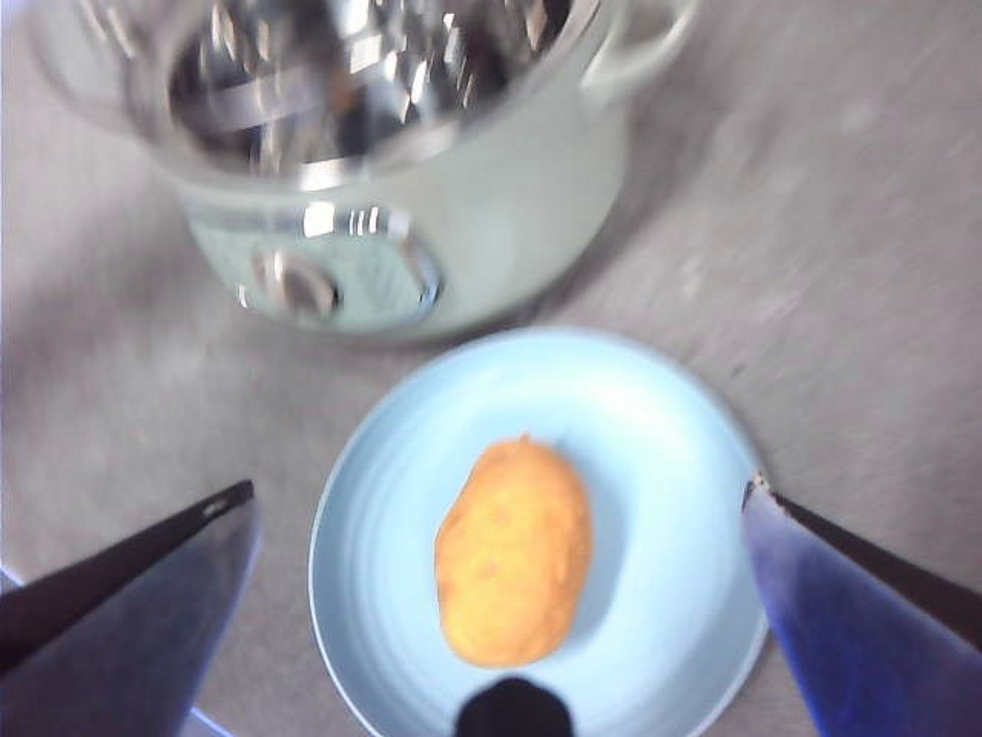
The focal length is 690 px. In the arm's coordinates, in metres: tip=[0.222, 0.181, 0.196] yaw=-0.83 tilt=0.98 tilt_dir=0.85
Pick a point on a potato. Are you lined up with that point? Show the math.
Potato: at (514, 570)
Going straight down, the gripper lands at: (571, 684)
Offset right in the image ≈ -0.016 m
Offset up in the image ≈ 0.031 m
Image right, in the arm's axes = (cos(yaw), sin(yaw)) = (cos(-0.83), sin(-0.83)) = (0.675, -0.738)
Image up, in the arm's axes = (-sin(yaw), cos(yaw)) = (0.738, 0.675)
Move = offset right · image right + offset up · image up = -0.016 · (0.675, -0.738) + 0.031 · (0.738, 0.675) = (0.012, 0.033) m
Target = tip + move = (0.222, 0.181) + (0.012, 0.033) = (0.234, 0.214) m
Length of the move = √(0.012² + 0.033²) = 0.035 m
Lined up (within 0.02 m)? 0.035 ≥ 0.02, so no
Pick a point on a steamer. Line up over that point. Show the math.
Steamer: at (462, 231)
Going straight down, the gripper lands at: (571, 684)
Offset right in the image ≈ -0.034 m
Offset up in the image ≈ 0.172 m
Image right, in the arm's axes = (cos(yaw), sin(yaw)) = (cos(-0.83), sin(-0.83)) = (0.675, -0.738)
Image up, in the arm's axes = (-sin(yaw), cos(yaw)) = (0.738, 0.675)
Move = offset right · image right + offset up · image up = -0.034 · (0.675, -0.738) + 0.172 · (0.738, 0.675) = (0.104, 0.141) m
Target = tip + move = (0.222, 0.181) + (0.104, 0.141) = (0.326, 0.322) m
Length of the move = √(0.104² + 0.141²) = 0.175 m
Lined up before moving (within 0.02 m)? 0.175 ≥ 0.02, so no
